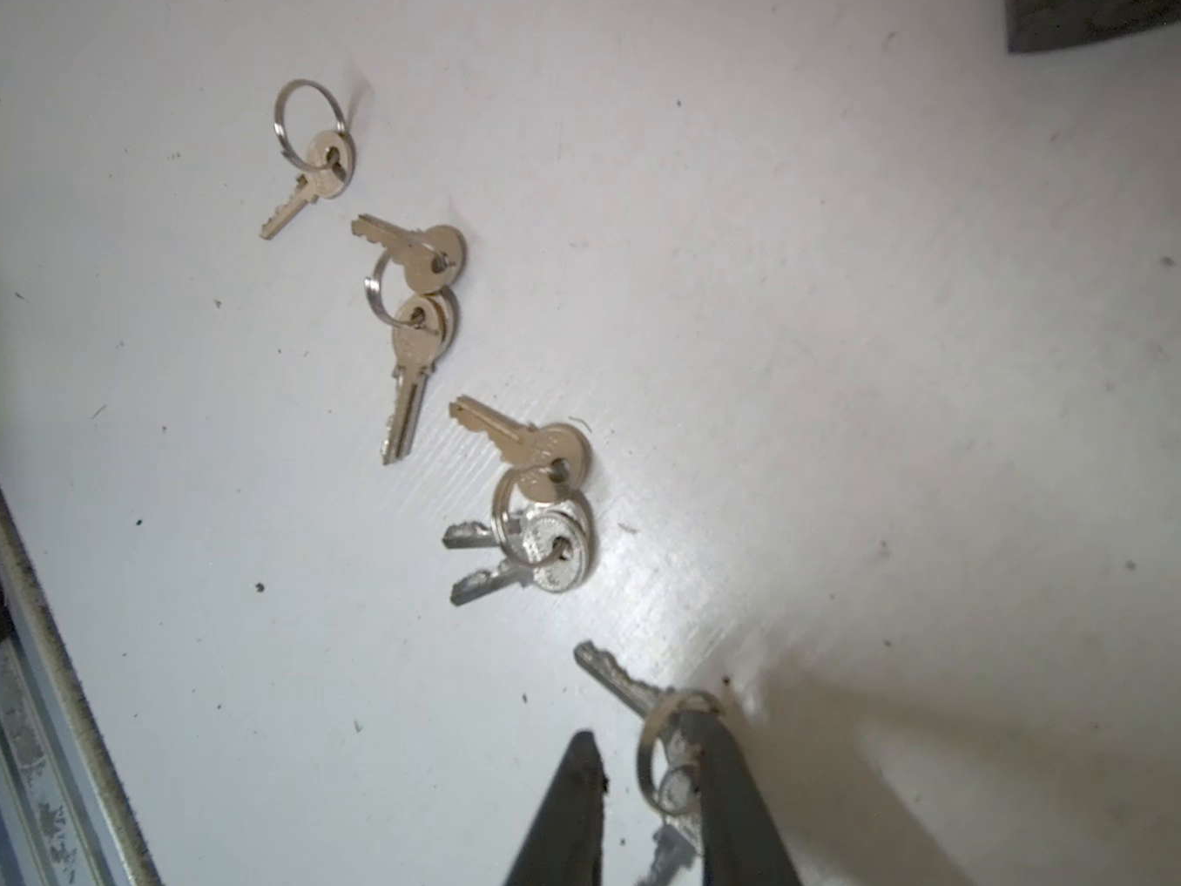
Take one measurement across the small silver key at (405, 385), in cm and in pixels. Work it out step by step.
Actual size ~ 4.0 cm
Opposite edges: (382, 456), (435, 296)
Size in pixels = sqrt((435 - 382)**2 + (456 - 296)**2) = 169 px
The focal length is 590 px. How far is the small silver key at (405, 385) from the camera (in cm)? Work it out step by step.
Distance from the camera = focal length * actual size / size in pixels = 590 * 4.0 / 169 = 14.0 cm
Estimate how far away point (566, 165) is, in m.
0.131
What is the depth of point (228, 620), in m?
0.173
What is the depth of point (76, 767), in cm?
19.7
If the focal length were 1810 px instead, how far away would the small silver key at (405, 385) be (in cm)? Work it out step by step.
Distance from the camera = focal length * actual size / size in pixels = 1810 * 4.0 / 169 = 42.8 cm
